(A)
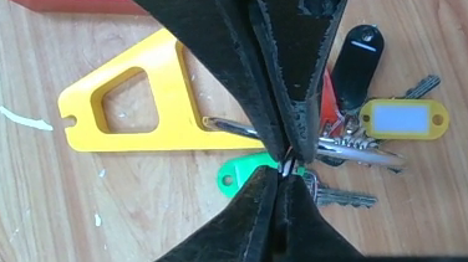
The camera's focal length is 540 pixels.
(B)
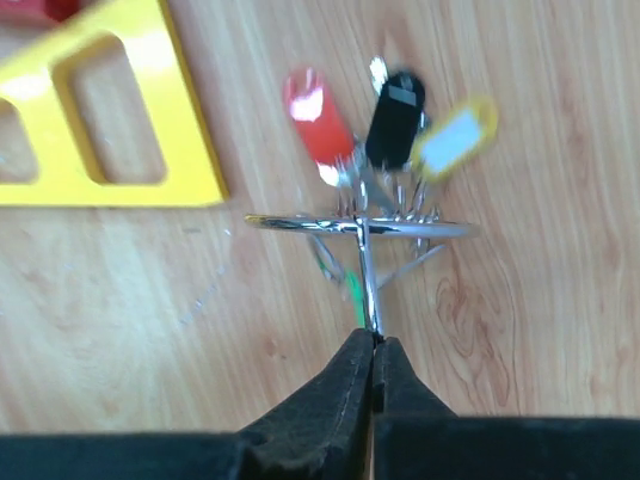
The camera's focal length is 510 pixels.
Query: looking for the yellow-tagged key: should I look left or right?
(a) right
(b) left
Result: (a) right
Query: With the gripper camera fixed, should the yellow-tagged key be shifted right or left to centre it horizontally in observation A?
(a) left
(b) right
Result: (a) left
